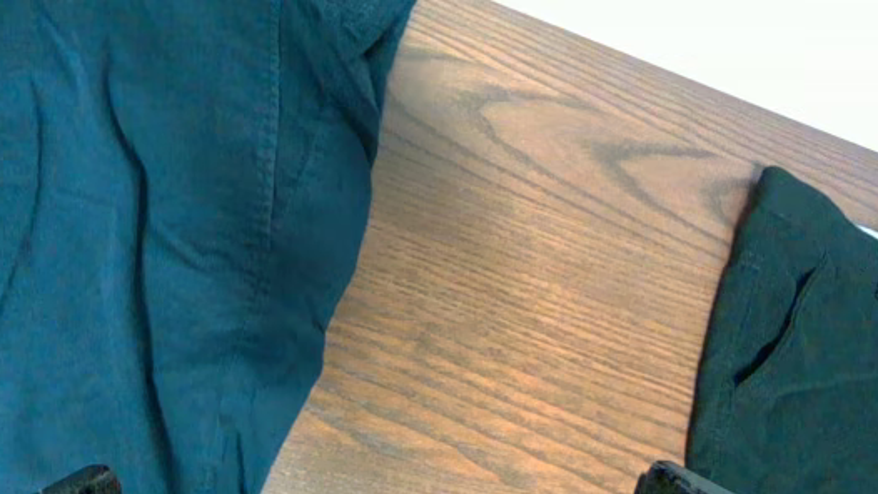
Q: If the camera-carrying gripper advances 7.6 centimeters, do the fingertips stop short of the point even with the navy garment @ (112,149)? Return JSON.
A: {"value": true}
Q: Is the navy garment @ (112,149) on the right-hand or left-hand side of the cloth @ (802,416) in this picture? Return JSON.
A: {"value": "left"}
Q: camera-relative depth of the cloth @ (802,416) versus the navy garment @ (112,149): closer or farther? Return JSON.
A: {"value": "farther"}
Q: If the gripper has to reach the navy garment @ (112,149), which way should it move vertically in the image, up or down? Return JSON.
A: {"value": "up"}
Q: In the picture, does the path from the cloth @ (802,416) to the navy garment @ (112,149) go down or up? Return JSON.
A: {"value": "up"}
